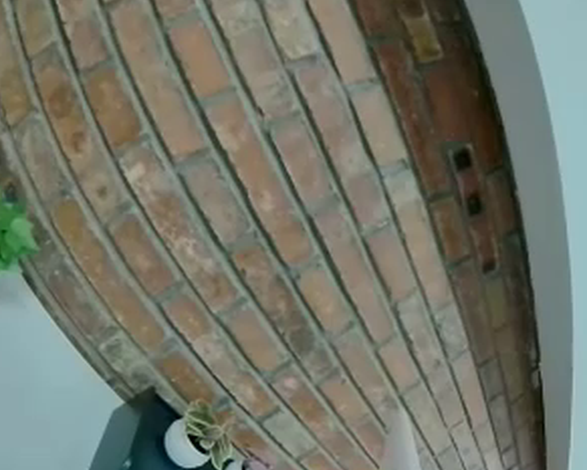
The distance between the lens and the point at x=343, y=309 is 0.47 meters.
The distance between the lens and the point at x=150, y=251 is 0.43 meters.
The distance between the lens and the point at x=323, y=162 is 0.44 meters.
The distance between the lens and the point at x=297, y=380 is 0.47 meters.
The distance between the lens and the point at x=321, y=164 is 0.44 meters.
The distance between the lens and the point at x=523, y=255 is 0.48 meters.
